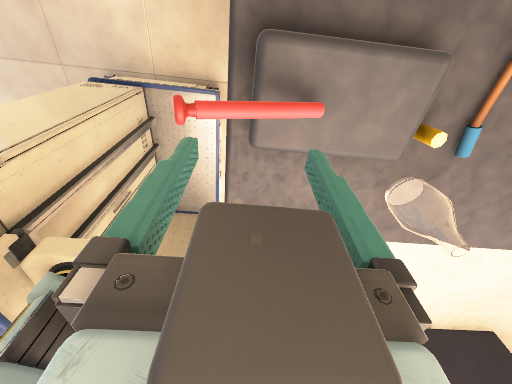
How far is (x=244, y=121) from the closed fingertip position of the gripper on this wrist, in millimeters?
230

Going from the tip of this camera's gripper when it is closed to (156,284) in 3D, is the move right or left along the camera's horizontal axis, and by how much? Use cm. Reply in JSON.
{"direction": "left", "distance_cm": 2.3}

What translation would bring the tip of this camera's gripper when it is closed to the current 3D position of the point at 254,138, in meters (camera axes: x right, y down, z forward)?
(0.000, -0.054, 0.178)

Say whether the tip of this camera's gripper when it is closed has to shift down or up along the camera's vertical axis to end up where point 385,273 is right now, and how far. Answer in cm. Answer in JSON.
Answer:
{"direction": "down", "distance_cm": 5.3}

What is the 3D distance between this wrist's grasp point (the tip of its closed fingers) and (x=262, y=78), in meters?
0.178

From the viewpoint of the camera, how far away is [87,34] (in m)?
1.034

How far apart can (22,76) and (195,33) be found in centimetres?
92.4

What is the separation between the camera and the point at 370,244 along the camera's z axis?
89mm

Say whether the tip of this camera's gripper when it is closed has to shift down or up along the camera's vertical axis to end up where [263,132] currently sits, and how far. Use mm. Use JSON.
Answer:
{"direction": "up", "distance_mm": 61}

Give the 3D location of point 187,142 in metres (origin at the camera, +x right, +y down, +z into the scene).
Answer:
(-0.046, -0.033, 0.149)

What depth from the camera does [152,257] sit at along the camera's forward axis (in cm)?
6.2

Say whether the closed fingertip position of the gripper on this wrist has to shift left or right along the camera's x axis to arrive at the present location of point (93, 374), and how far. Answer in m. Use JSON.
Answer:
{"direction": "left", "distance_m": 0.027}

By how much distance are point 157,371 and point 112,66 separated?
1.445 metres

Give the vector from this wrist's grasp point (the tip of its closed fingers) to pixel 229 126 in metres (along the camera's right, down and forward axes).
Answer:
(-0.044, -0.084, 0.217)

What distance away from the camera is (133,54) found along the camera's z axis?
3.547ft

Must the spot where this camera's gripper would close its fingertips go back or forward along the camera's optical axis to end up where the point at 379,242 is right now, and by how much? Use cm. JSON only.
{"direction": "back", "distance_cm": 7.5}

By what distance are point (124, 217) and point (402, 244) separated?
89.04 inches

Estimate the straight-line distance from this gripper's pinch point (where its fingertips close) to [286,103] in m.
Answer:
0.134

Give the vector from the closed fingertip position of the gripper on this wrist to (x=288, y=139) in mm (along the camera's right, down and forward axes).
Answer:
(52, -52, 177)

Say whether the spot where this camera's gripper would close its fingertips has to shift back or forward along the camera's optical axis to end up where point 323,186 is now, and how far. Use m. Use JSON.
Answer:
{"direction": "back", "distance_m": 0.037}
